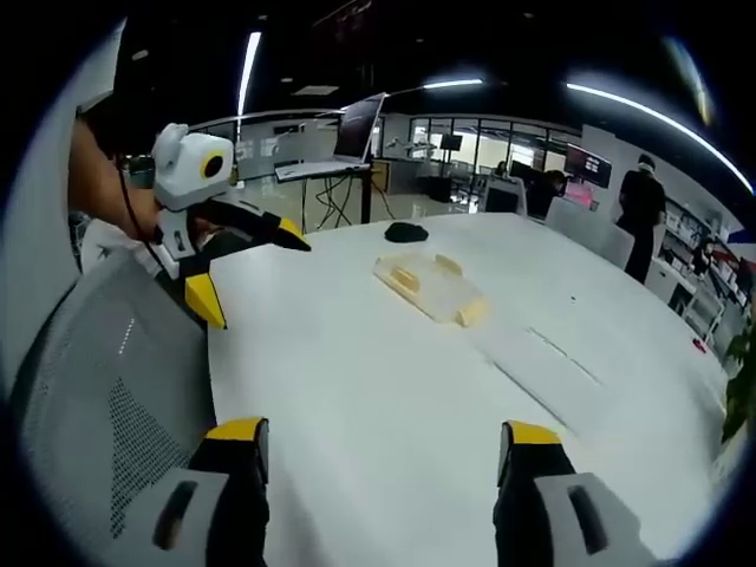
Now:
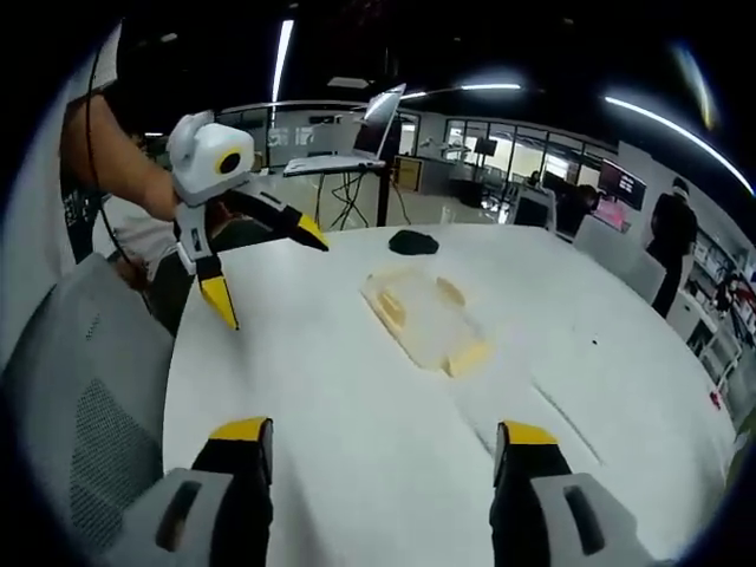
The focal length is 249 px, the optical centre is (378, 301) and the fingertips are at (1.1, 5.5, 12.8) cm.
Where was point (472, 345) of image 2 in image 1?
[476, 304]
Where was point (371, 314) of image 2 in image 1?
[386, 288]
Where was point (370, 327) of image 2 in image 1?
[385, 299]
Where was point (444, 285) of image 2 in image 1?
[443, 261]
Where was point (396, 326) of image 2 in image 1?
[411, 293]
